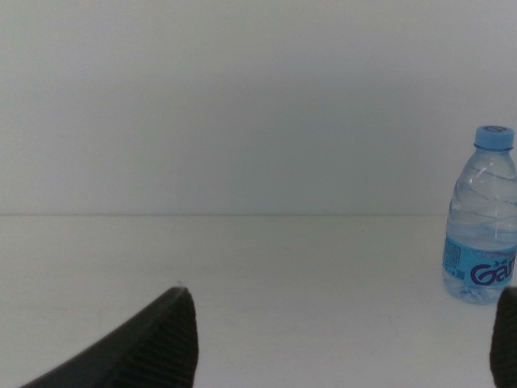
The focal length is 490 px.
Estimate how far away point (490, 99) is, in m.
0.598
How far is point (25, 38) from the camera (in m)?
0.580
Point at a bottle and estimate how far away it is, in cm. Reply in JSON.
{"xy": [484, 220], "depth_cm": 43.8}
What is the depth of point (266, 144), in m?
0.626
